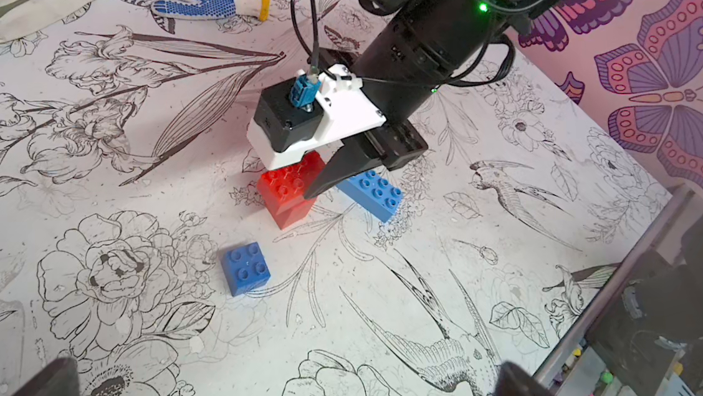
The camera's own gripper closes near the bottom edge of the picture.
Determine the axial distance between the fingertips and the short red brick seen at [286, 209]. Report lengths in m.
0.252 meters.
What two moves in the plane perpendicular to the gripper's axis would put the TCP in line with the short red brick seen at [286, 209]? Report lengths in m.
0.006 meters left, 0.130 meters down.
